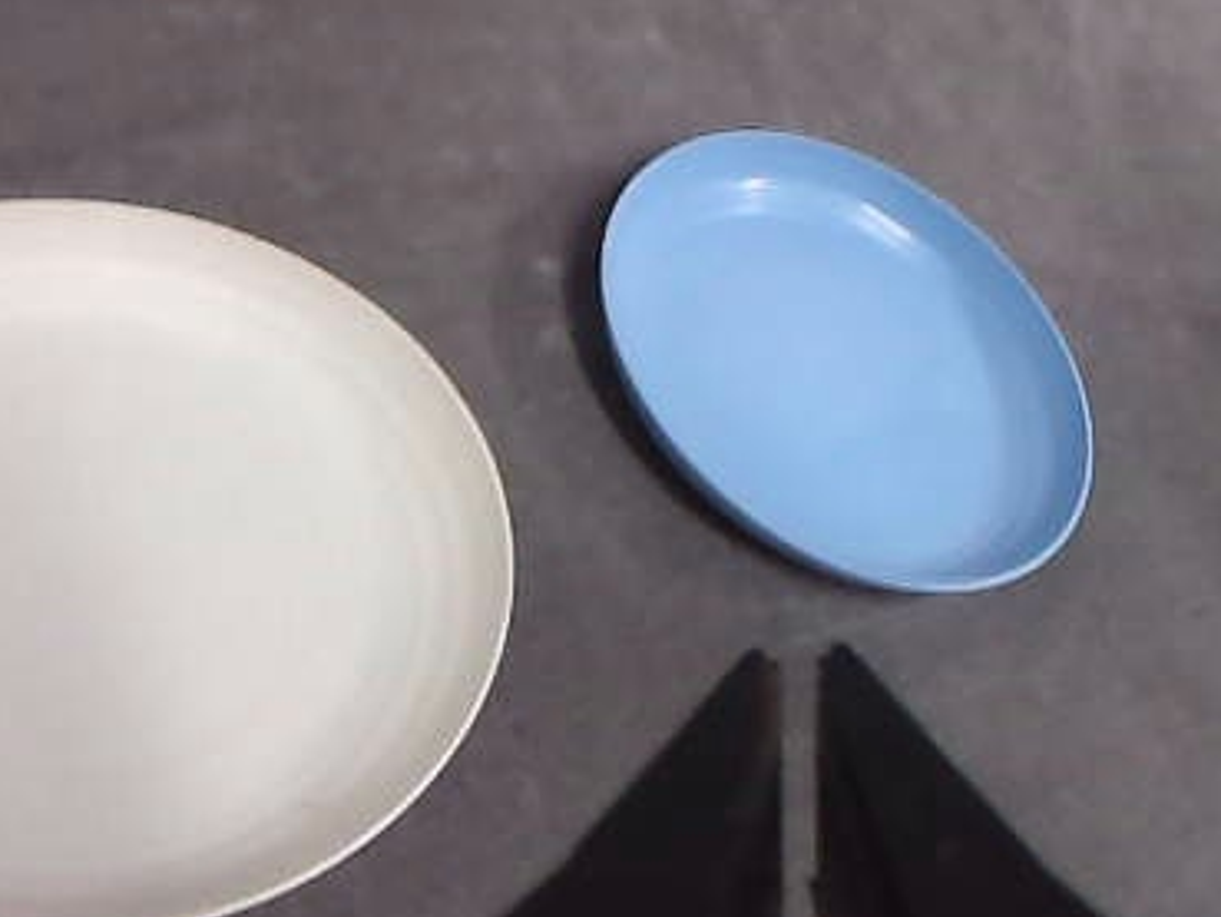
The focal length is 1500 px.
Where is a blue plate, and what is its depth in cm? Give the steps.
Pixel: (845, 355)
Edge pixels: (617, 200), (1072, 531)
Size in pixels = sqrt((1072 - 617)^2 + (531 - 200)^2) = 563 px
Real size ≈ 19.9 cm
Depth = focal length * real size / size in pixels = 1500 * 19.9 / 563 = 53.0 cm
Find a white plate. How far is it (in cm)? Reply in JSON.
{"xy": [64, 547], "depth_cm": 38.4}
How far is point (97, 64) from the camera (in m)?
0.481
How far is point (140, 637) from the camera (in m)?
0.379
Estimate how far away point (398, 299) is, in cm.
48.2
